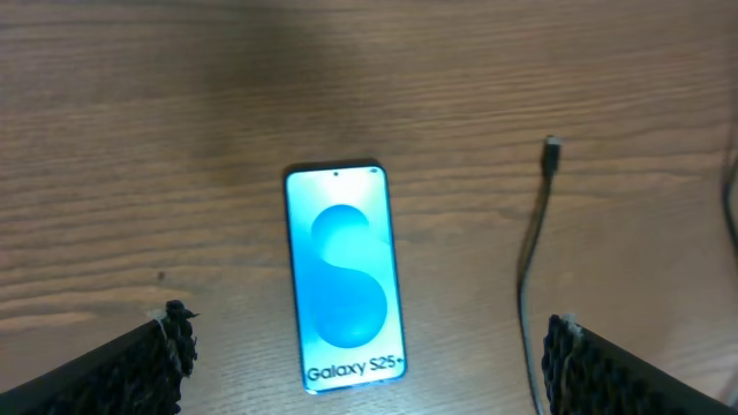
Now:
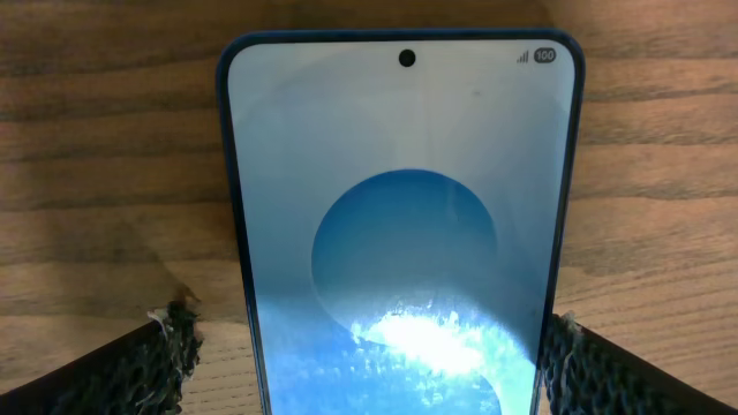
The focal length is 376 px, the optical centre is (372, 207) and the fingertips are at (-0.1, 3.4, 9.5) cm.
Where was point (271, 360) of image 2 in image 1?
[299, 272]
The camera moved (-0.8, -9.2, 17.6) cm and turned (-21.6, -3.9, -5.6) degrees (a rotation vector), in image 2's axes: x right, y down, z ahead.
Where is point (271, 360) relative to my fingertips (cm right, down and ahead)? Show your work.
Match in image 1: (299, 272)
Lens distortion: small
Corrected for the turn = (299, 272) rotated by (21.6, 3.9, 5.6) degrees = (326, 122)
Parallax in y = 122 - 360 = -238 px
Pixels from centre = 122 - 207 = -85 px
Depth = (focal length * move down - pixels from centre * move ahead) / parallax = (376 * (-9.2) - (-85) * 17.6) / (-238) = (-3459.2 - (-1496)) / (-238) = -1963.2 / (-238) = 8.2 cm
Right of the camera = (x - centre x) * depth / focal length = (271 - 372) * 8.2 / 376 = -2.2 cm
Down from the camera = (y - centre y) * depth / focal length = (360 - 207) * 8.2 / 376 = 3.3 cm
Offset = (right, down, depth) - fingertips = (-2.2, 3.3, 8.2) - (-0.1, 3.4, 9.5) = (-2.1, -0.1, -1.3) cm
Would closing now pinch that exact spot? maybe
